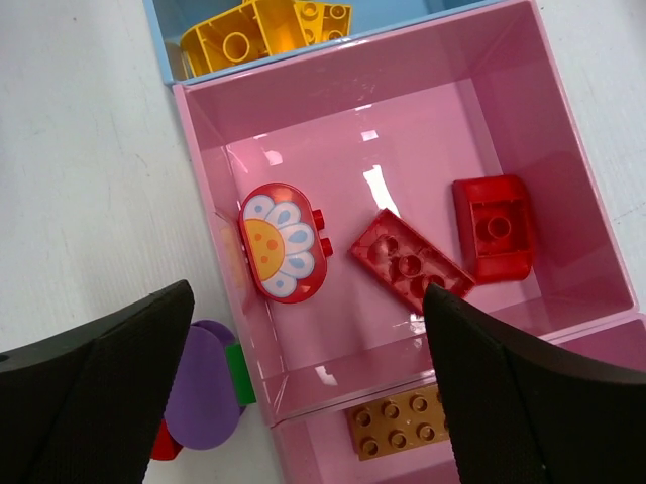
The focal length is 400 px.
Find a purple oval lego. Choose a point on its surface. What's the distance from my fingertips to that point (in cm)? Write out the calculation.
Where the fingertips would meet: pixel (306, 292), depth: about 14.9 cm
Purple oval lego: pixel (203, 410), depth: about 20.0 cm
Ahead = object depth - fingertip depth = 20.0 - 14.9 = 5.1 cm
Right of the fingertips: about -5.5 cm
Down from the fingertips: about 6.7 cm
Straight-line distance = sqrt(ahead^2 + right^2 + down^2) = sqrt(5.1^2 + (-5.5)^2 + 6.7^2) = 10.1 cm
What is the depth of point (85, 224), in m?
0.24
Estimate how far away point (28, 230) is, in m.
0.24
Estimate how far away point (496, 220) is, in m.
0.22
